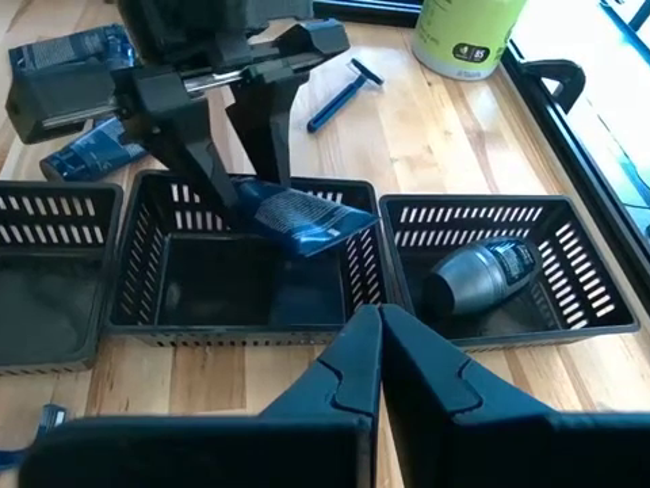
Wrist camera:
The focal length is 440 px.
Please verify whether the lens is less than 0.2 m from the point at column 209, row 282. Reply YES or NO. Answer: NO
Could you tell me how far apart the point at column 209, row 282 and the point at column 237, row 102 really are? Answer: roughly 0.118 m
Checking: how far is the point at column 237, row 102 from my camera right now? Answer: roughly 0.263 m
